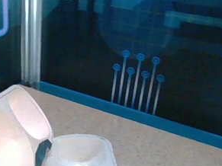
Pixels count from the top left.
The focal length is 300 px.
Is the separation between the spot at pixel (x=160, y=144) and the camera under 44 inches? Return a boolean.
True
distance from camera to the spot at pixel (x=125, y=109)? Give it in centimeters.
75.4 centimeters.
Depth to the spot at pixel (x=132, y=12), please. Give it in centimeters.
67.6 centimeters.
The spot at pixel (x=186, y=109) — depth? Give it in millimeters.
694 millimeters.
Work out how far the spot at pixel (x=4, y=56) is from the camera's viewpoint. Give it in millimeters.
741 millimeters.
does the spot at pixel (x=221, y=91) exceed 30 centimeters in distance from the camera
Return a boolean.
True
